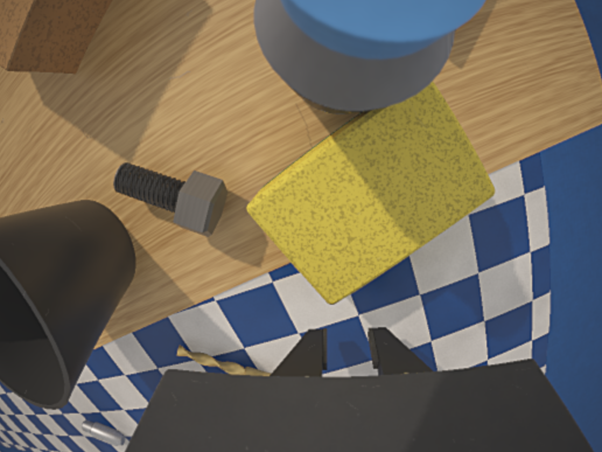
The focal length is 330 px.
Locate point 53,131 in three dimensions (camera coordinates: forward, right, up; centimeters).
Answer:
(15.0, -14.6, 5.7)

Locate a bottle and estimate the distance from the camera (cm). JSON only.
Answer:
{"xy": [364, 28], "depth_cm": 3.3}

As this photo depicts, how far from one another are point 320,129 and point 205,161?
0.056 meters

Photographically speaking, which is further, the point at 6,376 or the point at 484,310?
the point at 484,310

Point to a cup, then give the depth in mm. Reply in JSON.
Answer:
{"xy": [56, 280], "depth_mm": 99}

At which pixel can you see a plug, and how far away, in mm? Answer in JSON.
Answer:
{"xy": [104, 432], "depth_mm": 224}

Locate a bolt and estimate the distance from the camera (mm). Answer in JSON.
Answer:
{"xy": [163, 193], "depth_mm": 139}

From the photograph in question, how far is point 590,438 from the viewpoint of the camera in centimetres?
130.0

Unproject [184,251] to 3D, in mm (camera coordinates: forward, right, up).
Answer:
(168, -62, -13)

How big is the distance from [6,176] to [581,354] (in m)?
1.849

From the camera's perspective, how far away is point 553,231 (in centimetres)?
87.4

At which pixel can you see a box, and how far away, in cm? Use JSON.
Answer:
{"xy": [50, 22], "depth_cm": 9.8}

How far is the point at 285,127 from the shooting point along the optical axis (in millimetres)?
145

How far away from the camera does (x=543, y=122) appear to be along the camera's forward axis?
0.133 m

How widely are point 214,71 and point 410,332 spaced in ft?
0.573

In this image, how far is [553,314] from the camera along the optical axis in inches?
38.46

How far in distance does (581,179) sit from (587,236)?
0.228m

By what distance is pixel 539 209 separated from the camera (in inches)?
5.85

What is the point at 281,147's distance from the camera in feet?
0.487

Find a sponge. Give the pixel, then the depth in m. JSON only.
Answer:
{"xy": [372, 193], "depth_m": 0.118}

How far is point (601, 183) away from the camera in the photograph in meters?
0.801
